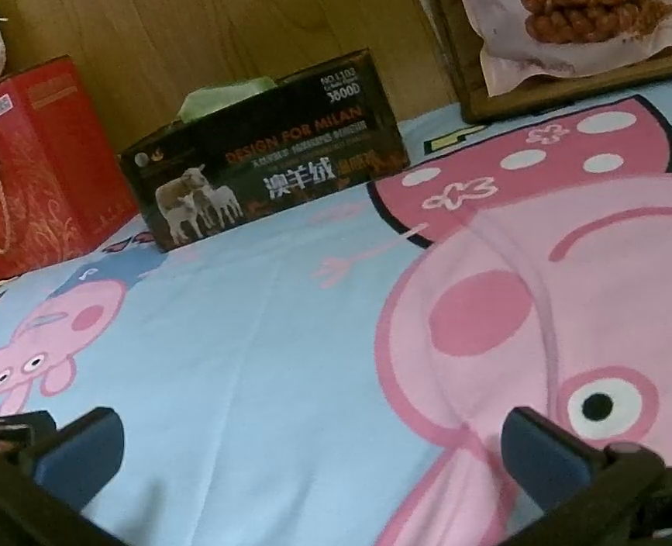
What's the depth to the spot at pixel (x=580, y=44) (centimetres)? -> 41.2 centimetres
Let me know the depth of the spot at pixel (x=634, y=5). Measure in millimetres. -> 384 millimetres
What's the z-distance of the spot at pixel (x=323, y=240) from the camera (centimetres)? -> 33.3 centimetres
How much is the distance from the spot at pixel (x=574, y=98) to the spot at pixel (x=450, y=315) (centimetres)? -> 25.0 centimetres
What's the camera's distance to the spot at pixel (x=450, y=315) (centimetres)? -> 22.5 centimetres
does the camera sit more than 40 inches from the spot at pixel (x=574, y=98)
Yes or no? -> no
